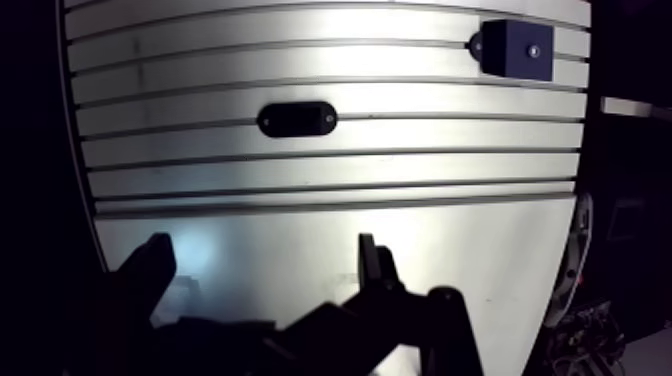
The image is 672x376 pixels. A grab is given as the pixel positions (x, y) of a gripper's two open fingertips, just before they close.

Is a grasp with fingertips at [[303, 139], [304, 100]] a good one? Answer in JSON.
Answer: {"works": true}

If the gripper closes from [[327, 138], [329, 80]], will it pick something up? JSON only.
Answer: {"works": false, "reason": "slips"}

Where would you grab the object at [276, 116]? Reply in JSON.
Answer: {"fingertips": [[294, 90], [294, 148]]}

